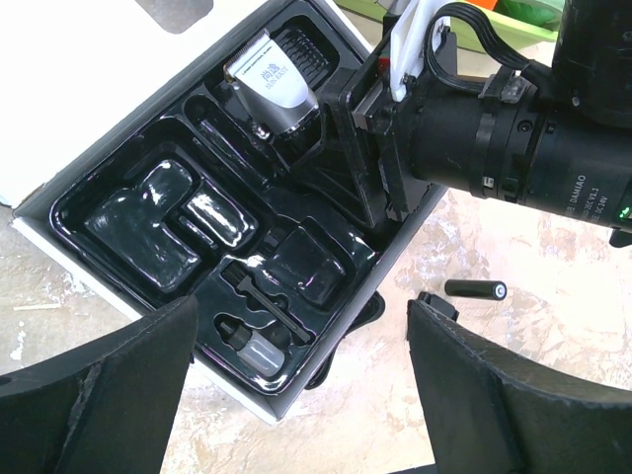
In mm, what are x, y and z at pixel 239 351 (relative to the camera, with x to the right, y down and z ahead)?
(-58, 77, 267)

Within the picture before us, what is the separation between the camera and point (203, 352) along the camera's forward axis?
256 mm

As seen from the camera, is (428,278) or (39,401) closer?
(39,401)

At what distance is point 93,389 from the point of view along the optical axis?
78 millimetres

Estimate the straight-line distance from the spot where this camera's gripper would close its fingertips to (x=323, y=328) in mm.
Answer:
148

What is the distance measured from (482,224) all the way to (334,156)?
267 millimetres

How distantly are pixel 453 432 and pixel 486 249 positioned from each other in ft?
1.217

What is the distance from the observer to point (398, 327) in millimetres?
380

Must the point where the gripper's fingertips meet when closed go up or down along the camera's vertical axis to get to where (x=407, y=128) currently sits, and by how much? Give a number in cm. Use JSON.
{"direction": "up", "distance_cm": 7.8}

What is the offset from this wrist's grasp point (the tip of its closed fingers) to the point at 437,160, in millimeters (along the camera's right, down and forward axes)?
(65, -64, 41)

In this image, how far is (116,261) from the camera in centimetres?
26.9

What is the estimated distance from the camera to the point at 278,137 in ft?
0.886

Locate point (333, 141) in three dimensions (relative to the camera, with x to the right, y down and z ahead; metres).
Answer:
(0.006, -0.054, 0.212)

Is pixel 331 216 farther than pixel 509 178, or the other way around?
pixel 331 216

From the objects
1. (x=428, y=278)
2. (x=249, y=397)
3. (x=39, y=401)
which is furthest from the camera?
(x=428, y=278)

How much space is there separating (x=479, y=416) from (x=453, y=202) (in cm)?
36.3

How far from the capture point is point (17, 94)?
0.217 m

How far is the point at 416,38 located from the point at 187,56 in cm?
16.3

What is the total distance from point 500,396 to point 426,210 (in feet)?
0.889

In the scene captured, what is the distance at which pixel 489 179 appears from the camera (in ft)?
0.585

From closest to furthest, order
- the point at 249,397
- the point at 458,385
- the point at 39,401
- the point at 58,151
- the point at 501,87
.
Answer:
the point at 39,401 → the point at 458,385 → the point at 501,87 → the point at 58,151 → the point at 249,397

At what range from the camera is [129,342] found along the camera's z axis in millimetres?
96

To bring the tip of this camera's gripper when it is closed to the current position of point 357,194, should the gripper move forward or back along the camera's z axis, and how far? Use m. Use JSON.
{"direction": "forward", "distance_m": 0.077}

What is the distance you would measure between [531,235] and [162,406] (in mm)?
466

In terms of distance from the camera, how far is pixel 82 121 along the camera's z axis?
0.754 ft

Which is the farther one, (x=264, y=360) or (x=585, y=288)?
(x=585, y=288)

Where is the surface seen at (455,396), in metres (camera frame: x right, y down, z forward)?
(0.033, 0.039, 0.095)
